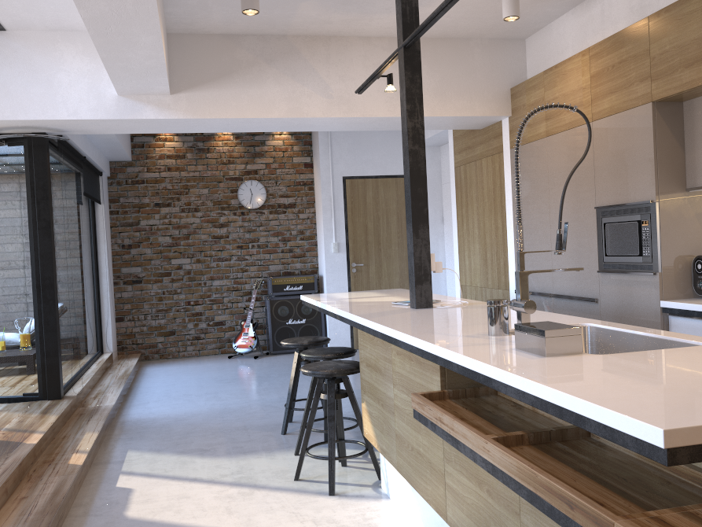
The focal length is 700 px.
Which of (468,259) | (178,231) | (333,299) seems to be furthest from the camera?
(178,231)

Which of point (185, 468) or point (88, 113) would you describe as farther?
point (88, 113)

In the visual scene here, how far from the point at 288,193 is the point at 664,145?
553cm

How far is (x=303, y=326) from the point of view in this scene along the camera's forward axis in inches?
336

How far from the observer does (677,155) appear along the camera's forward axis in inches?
156

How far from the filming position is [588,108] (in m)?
4.54

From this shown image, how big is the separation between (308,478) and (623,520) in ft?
9.16

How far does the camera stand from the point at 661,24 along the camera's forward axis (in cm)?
381

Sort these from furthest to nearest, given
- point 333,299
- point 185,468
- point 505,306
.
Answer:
point 333,299 > point 185,468 > point 505,306

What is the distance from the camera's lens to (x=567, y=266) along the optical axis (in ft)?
16.1

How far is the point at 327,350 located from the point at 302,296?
1095 millimetres

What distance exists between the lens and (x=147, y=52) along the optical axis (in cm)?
396

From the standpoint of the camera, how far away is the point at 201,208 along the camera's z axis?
8.60m

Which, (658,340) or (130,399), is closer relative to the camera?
(658,340)

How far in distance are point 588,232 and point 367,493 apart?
7.53 feet

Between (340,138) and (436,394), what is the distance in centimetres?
646

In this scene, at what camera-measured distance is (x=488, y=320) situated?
257cm

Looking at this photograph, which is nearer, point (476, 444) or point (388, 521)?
point (476, 444)

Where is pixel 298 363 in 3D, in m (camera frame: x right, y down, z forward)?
(-0.37, 0.69, 4.86)

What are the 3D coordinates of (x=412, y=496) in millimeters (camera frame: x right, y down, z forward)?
(272, 1033, 3092)

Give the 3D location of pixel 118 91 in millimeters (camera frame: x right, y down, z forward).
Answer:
(-1621, -1196, 4852)

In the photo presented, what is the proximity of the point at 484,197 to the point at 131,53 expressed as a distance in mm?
3376

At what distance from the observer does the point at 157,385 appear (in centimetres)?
687
